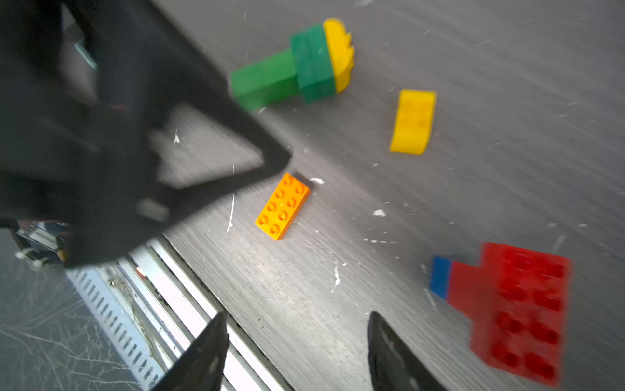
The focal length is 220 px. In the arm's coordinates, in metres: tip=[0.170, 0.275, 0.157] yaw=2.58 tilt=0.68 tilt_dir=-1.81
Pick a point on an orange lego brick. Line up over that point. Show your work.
Orange lego brick: pixel (283, 207)
Going straight down, the gripper lands at: (336, 274)
Gap right in the picture ≈ -0.051 m
Gap up in the picture ≈ 0.064 m
Picture right, in the arm's axes = (cos(yaw), sin(yaw)) = (cos(2.58), sin(2.58)) = (-0.846, 0.533)
Picture up, in the arm's axes = (-sin(yaw), cos(yaw)) = (-0.533, -0.846)
Move = gap right × picture right + gap up × picture up = -0.051 × (-0.846, 0.533) + 0.064 × (-0.533, -0.846) = (0.009, -0.081) m
Target = tip + move = (0.170, 0.275) + (0.009, -0.081) = (0.179, 0.194) m
Length of the move = √(0.009² + (-0.081)²) = 0.081 m
Lined up before the move (within 0.02 m)? 0.081 ≥ 0.02, so no
